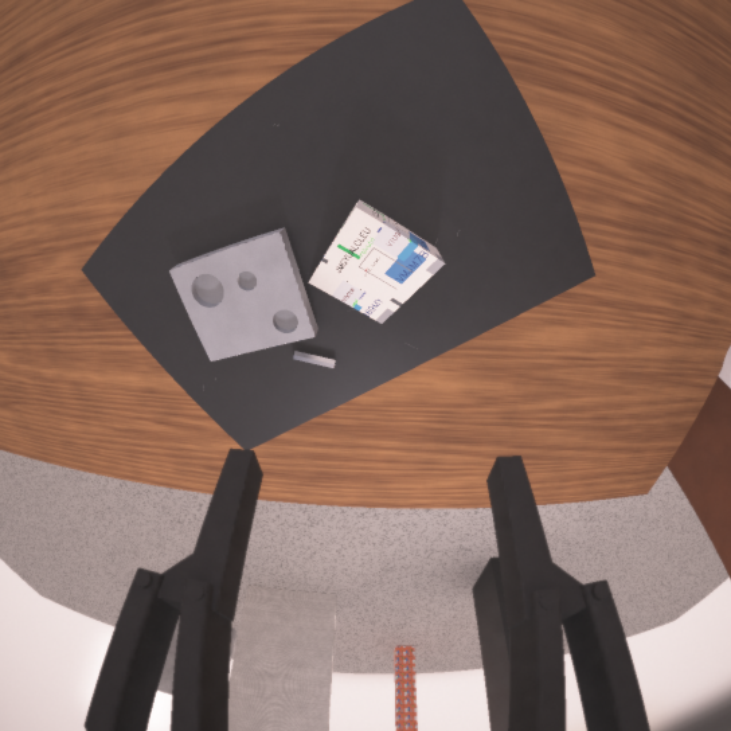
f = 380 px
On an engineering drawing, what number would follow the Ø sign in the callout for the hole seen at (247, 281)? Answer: Roughly 15 millimetres.
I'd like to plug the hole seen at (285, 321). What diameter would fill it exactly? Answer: Roughly 20 millimetres.
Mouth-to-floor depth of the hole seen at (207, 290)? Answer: Roughly 8 millimetres.
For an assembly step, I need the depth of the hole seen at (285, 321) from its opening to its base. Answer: Roughly 6 millimetres.
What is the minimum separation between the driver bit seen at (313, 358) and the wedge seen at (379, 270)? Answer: Roughly 47 millimetres.
